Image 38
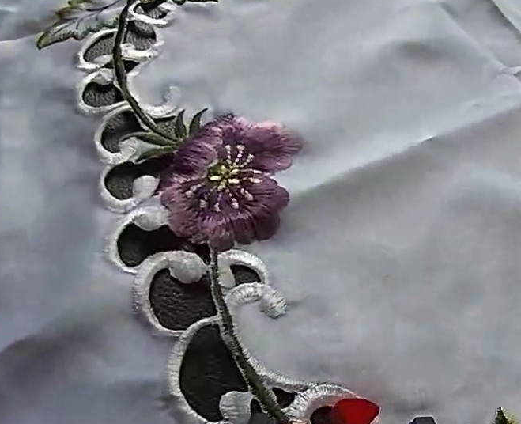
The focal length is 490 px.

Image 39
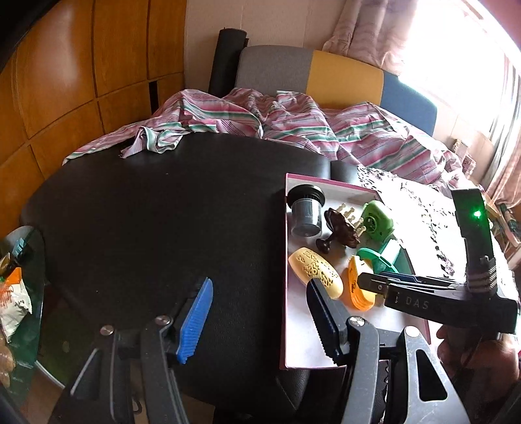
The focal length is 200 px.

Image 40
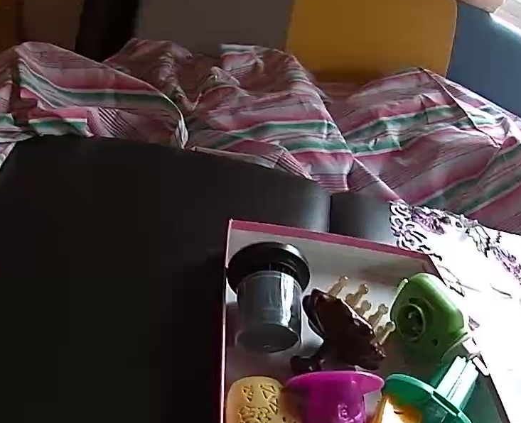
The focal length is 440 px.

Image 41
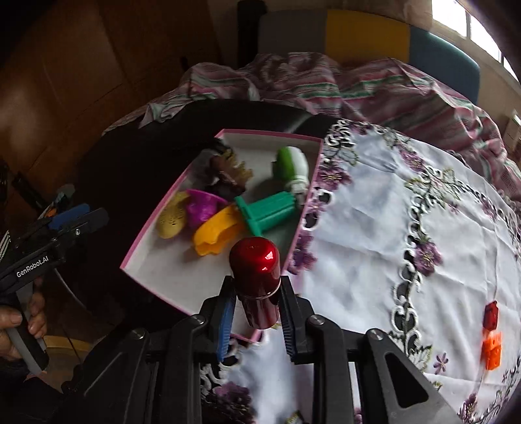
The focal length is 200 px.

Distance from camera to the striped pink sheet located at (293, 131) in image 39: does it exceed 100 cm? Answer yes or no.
no
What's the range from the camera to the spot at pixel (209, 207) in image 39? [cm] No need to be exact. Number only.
32
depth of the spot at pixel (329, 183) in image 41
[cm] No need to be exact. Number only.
28
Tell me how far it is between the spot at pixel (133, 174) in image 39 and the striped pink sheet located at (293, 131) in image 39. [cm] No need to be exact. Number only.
51
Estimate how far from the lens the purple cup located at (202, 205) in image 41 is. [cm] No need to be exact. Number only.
24
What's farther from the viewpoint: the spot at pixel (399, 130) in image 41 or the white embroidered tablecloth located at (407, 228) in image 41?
spot at pixel (399, 130) in image 41
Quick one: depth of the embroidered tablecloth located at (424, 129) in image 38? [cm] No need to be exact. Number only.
19
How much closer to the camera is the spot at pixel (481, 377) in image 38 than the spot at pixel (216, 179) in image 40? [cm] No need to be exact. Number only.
39
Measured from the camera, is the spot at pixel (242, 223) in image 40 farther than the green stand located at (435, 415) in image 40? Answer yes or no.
yes
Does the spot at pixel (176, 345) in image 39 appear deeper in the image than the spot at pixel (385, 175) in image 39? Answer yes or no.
no
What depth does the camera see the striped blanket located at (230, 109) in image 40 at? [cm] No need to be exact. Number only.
73
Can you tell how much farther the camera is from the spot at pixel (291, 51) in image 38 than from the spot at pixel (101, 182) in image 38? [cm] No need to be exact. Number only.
5
